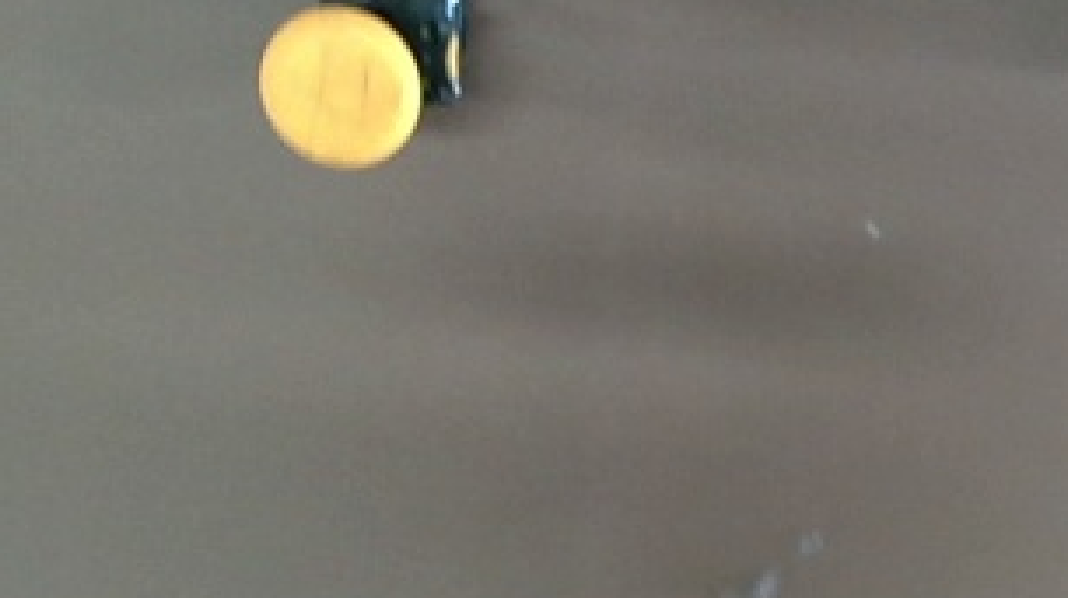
How broad is the yellow button?
=> 0.038m.
